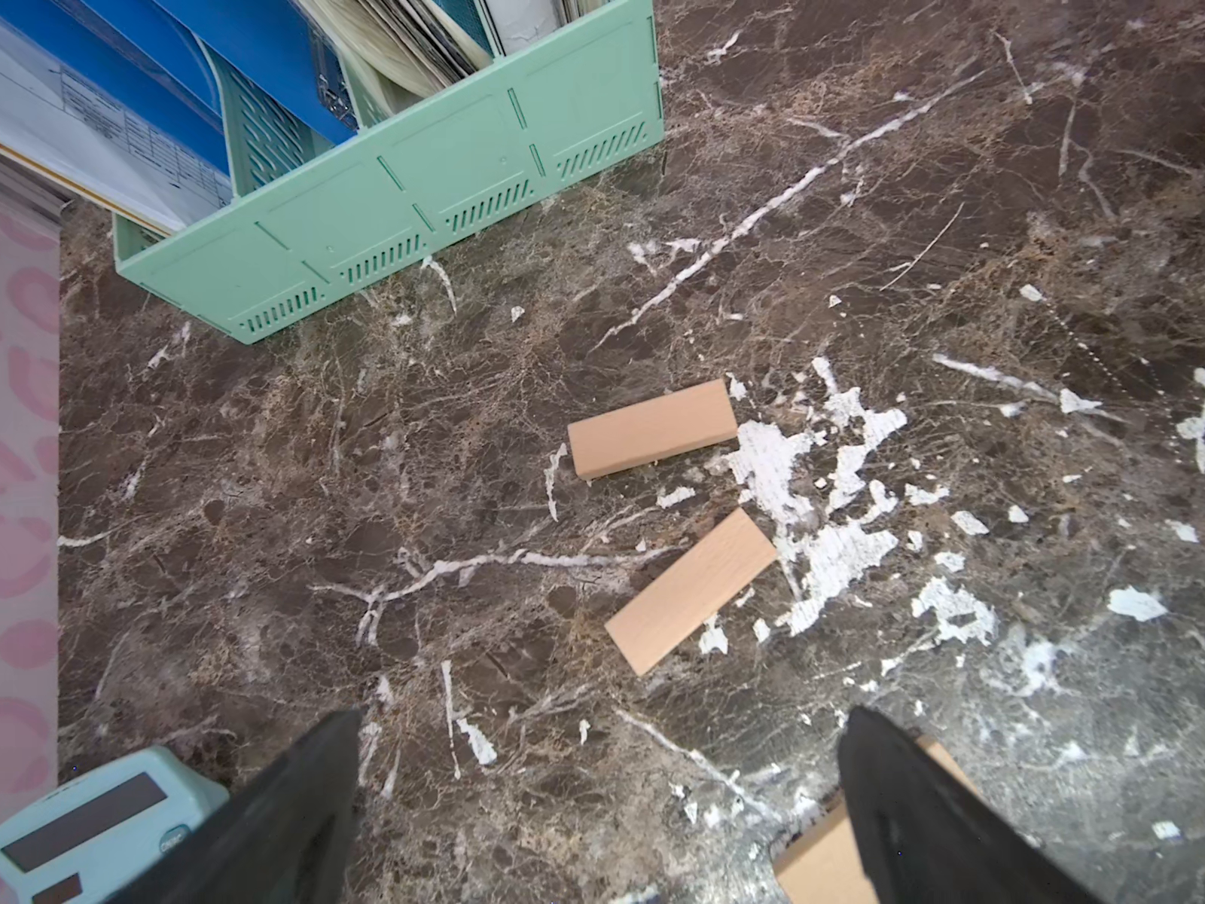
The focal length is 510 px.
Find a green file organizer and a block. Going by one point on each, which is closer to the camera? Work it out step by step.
Green file organizer: pixel (331, 218), depth ≈ 30.1 cm
Block: pixel (723, 563), depth ≈ 25.0 cm
Depths: 25.0 < 30.1
Closer to the camera: block
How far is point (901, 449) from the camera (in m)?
0.259
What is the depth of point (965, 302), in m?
0.269
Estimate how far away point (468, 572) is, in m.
0.293
